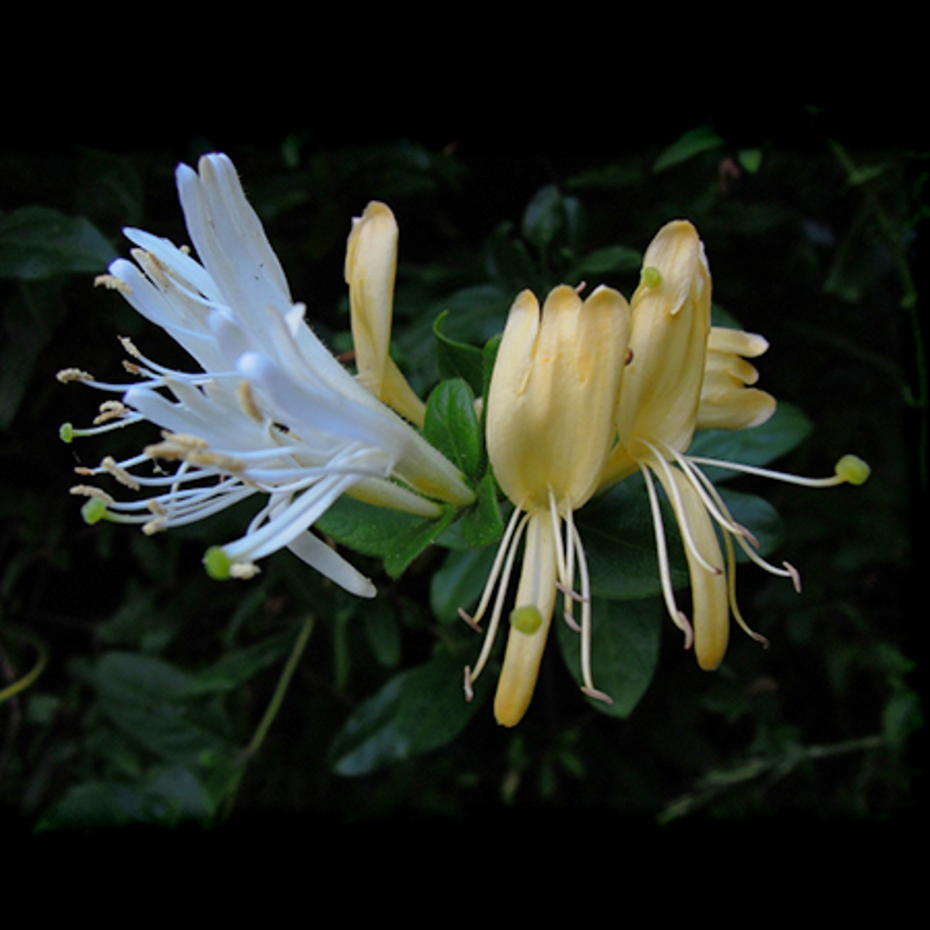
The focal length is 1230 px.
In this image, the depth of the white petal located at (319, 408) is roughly 89 millimeters.
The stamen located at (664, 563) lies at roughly 92 millimeters from the camera.
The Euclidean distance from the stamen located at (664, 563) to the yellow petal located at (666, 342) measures 17 millimeters.
